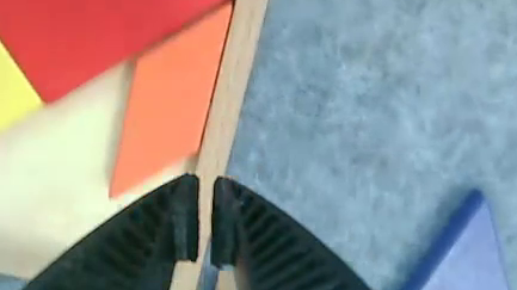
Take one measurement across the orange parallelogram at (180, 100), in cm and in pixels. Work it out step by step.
Actual size ≈ 2.6 cm
Edges: (130, 89), (209, 107)
Size in the image = √((209 - 130)² + (107 - 89)²) = 81 px
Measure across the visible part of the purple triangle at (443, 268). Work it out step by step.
Actual size ≈ 3.3 cm
Edges: (406, 278), (501, 253)
Size in the image = √((501 - 406)² + (278 - 253)²) = 98 px
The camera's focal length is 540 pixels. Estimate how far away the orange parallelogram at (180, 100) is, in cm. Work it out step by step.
Distance = focal length · actual size / size in the image = 540 · 2.6 / 81 = 17.3 cm
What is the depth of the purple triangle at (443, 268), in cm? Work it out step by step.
Distance = focal length · actual size / size in the image = 540 · 3.3 / 98 = 18.2 cm
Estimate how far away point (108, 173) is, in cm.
18.2
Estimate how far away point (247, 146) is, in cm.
18.2
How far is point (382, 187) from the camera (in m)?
0.183
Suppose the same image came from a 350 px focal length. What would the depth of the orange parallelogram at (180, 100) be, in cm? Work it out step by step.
Distance = focal length · actual size / size in the image = 350 · 2.6 / 81 = 11.2 cm
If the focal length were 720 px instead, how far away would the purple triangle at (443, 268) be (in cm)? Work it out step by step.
Distance = focal length · actual size / size in the image = 720 · 3.3 / 98 = 24.2 cm
